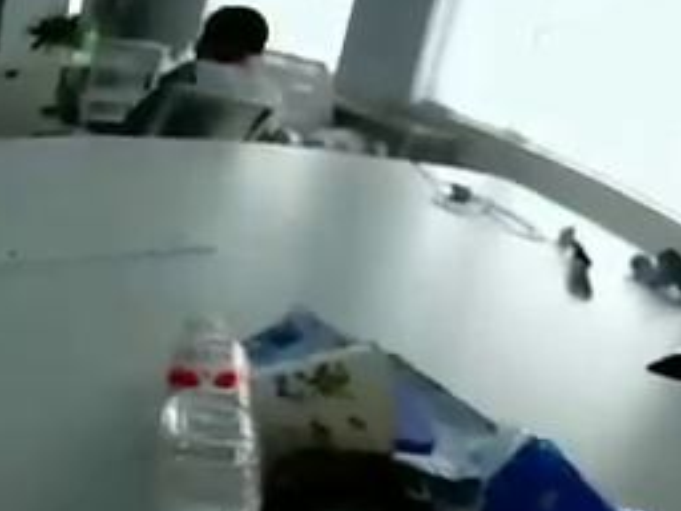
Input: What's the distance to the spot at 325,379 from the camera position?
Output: Its depth is about 0.324 m.
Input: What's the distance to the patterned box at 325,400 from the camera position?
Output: Its depth is about 0.317 m.
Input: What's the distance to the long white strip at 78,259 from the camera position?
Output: Its depth is about 0.530 m.
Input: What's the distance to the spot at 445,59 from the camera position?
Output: Its depth is about 2.883 m.
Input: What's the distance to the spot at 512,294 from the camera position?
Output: Its depth is about 0.800 m.
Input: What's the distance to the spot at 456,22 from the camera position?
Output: Its depth is about 2.803 m.
